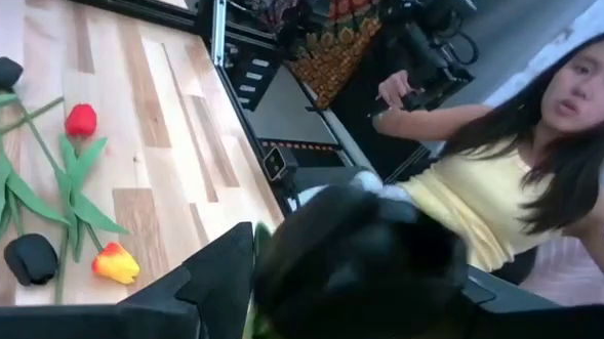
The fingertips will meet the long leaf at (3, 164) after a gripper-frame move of 29.5 cm to the left, 4.2 cm down and 22.2 cm forward.
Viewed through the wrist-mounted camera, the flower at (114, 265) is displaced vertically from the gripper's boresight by 13.1 cm down.
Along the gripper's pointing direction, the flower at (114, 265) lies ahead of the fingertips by 17.6 cm.
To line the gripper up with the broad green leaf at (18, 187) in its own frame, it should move 27.4 cm to the left and 6.2 cm down.
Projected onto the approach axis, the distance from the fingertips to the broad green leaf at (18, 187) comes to 20.7 cm.
